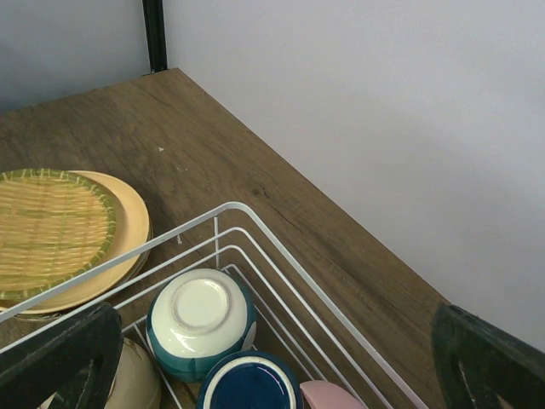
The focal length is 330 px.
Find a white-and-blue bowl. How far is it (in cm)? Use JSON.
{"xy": [201, 317], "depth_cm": 31.3}
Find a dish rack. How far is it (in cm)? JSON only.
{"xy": [216, 240], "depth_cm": 38.1}
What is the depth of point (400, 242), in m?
0.48
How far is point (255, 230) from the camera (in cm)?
48.4
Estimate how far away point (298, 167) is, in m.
0.57
